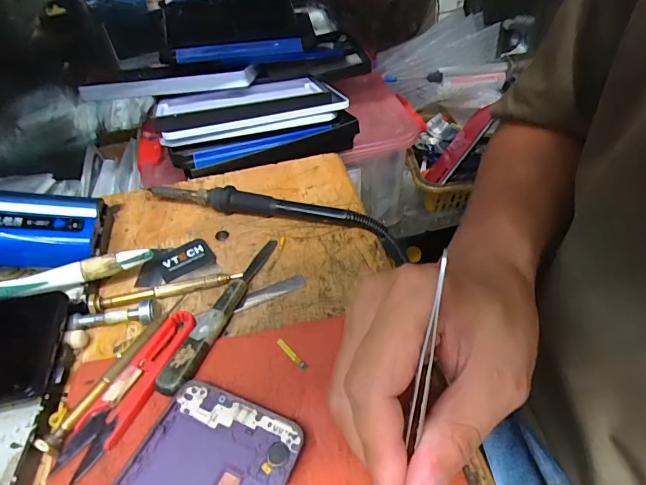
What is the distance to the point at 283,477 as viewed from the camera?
0.196m

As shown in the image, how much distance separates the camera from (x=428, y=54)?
1.885 ft

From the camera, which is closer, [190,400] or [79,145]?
[190,400]

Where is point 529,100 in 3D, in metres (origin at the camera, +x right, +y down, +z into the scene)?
(0.154, -0.106, 0.307)

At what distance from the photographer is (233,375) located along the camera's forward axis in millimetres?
238

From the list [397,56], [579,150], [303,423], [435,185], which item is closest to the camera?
[303,423]

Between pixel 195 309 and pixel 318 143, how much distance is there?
213 mm

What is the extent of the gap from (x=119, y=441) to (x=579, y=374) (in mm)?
289

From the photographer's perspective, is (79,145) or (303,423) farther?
(79,145)

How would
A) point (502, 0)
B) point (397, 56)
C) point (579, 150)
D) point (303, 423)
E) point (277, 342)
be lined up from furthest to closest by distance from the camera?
point (502, 0), point (397, 56), point (579, 150), point (277, 342), point (303, 423)

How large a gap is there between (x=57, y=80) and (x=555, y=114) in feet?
2.276

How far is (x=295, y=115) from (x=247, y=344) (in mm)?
233

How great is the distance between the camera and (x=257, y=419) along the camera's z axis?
0.215 m

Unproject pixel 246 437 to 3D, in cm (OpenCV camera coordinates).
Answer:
(-3.9, 9.9, 20.9)

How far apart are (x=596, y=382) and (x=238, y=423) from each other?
0.764 ft

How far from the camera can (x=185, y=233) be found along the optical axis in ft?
1.080

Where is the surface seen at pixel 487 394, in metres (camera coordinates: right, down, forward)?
(0.067, 0.061, 0.167)

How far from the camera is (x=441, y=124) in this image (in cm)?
62.7

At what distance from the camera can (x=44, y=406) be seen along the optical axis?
22.3 centimetres

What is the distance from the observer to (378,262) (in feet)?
0.981

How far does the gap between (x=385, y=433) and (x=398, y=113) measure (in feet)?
1.367

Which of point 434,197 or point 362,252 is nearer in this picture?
point 362,252

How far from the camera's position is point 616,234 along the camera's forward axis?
25.2cm
